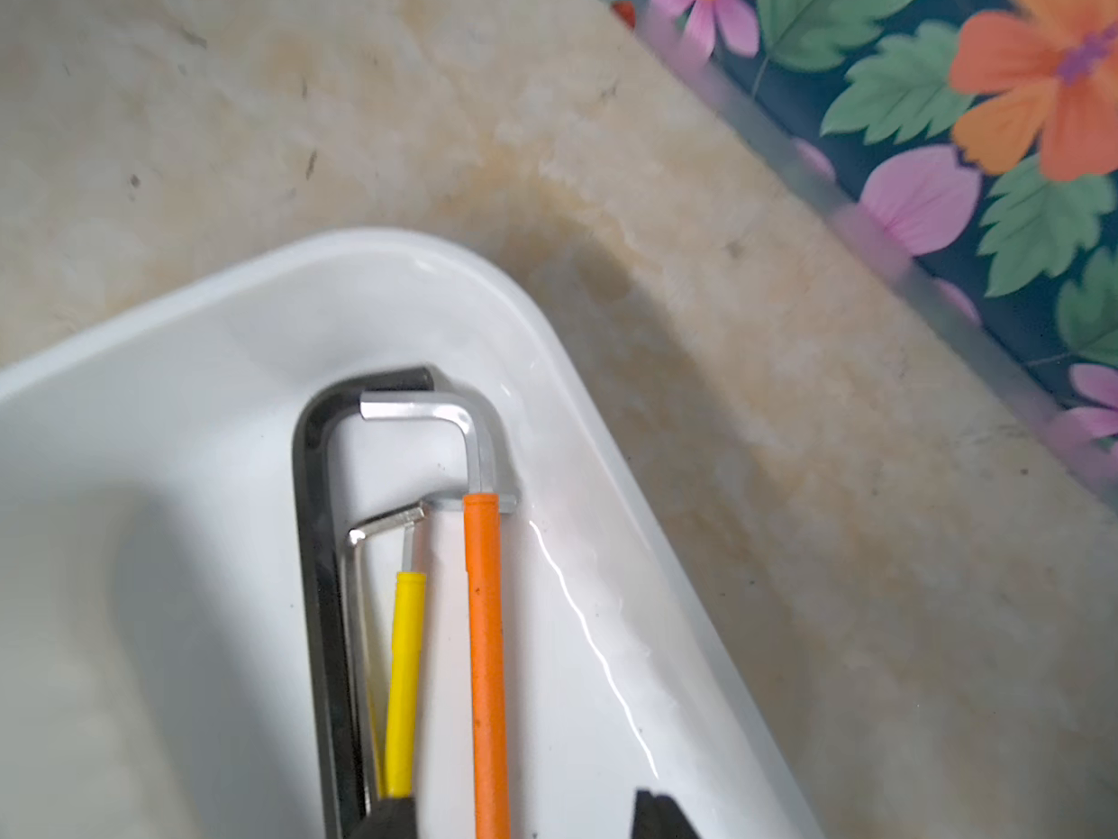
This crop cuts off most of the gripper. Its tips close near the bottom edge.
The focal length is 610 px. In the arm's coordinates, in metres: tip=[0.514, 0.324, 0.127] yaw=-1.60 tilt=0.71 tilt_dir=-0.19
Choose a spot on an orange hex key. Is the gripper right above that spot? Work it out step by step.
Orange hex key: pixel (486, 707)
Where the gripper would land: (457, 740)
Error right in the image ≈ 0.008 m
Error up in the image ≈ 0.009 m
Image right, in the arm's axes = (cos(yaw), sin(yaw)) = (cos(-1.60), sin(-1.60)) = (-0.029, -1.000)
Image up, in the arm's axes = (-sin(yaw), cos(yaw)) = (1.000, -0.029)
Move = error right · image right + error up · image up = 0.008 · (-0.029, -1.000) + 0.009 · (1.000, -0.029) = (0.009, -0.008) m
New position = tip + move = (0.514, 0.324) + (0.009, -0.008) = (0.523, 0.316) m
Length of the move = √(0.009² + (-0.008)²) = 0.012 m
Lined up (within 0.02 m)? 0.012 < 0.02, so yes
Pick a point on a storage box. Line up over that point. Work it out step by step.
Storage box: pixel (84, 614)
Where the gripper would land: (457, 740)
Error right in the image ≈ -0.114 m
Error up in the image ≈ 0.035 m
Image right, in the arm's axes = (cos(yaw), sin(yaw)) = (cos(-1.60), sin(-1.60)) = (-0.029, -1.000)
Image up, in the arm's axes = (-sin(yaw), cos(yaw)) = (1.000, -0.029)
Move = error right · image right + error up · image up = -0.114 · (-0.029, -1.000) + 0.035 · (1.000, -0.029) = (0.038, 0.113) m
New position = tip + move = (0.514, 0.324) + (0.038, 0.113) = (0.552, 0.437) m
Length of the move = √(0.038² + 0.113²) = 0.119 m
Already lined up (within 0.02 m)? 0.119 ≥ 0.02, so no
